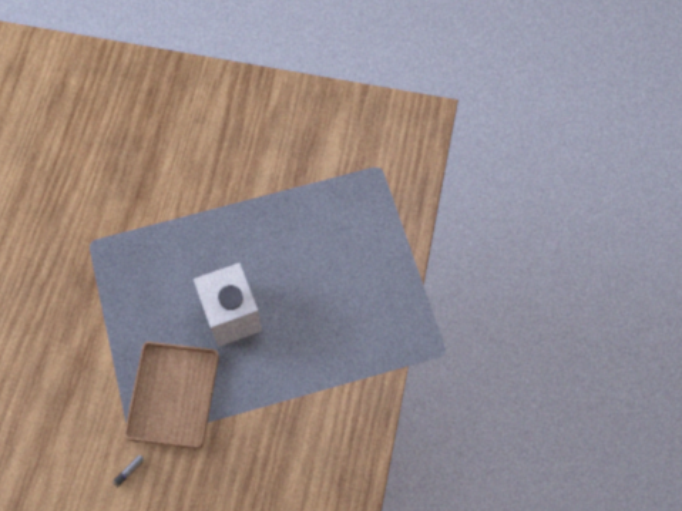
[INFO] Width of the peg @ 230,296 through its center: 29 mm
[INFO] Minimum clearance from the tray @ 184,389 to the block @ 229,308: 9 mm
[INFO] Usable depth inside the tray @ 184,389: 13 mm
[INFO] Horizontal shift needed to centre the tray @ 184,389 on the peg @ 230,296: 123 mm
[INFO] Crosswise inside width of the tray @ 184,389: 90 mm
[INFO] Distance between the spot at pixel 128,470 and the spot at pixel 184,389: 116 mm
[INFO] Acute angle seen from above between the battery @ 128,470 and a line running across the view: 48 degrees
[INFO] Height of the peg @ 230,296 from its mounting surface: 9 mm
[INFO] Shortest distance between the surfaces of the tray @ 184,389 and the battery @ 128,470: 15 mm
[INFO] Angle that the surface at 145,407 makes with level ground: 0 degrees
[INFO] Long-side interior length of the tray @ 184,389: 118 mm
